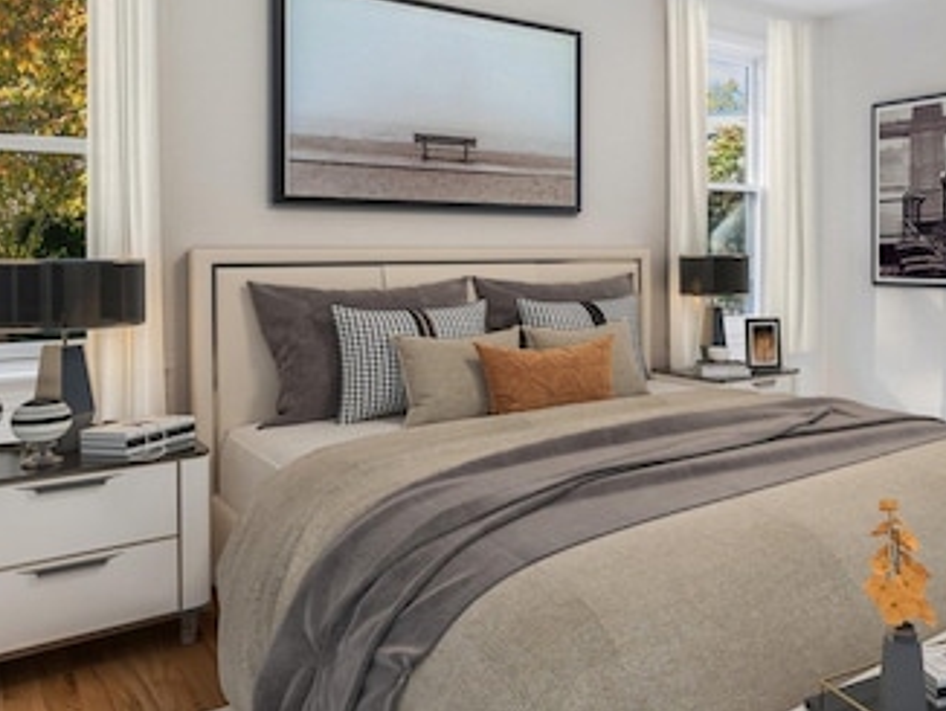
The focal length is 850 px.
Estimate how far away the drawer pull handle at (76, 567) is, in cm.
239.5
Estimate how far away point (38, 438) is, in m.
2.439
